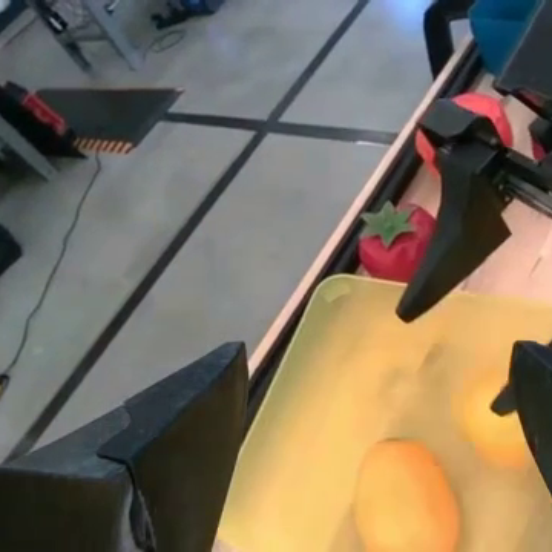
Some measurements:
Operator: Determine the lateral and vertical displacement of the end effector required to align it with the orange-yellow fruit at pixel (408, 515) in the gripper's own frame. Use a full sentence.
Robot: The horizontal and vertical correction to target the orange-yellow fruit at pixel (408, 515) is 30 mm right and 156 mm down.
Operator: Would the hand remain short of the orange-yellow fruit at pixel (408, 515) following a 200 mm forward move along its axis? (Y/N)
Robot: N
